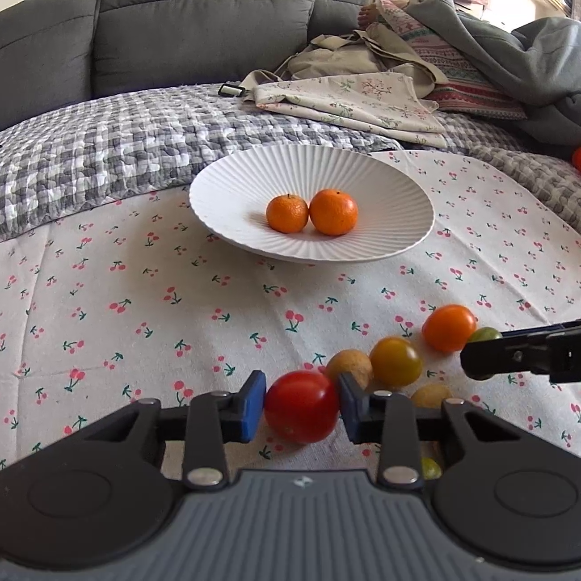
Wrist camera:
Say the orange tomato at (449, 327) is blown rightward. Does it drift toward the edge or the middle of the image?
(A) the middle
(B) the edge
B
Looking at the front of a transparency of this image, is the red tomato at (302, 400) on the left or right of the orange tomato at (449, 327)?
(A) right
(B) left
B
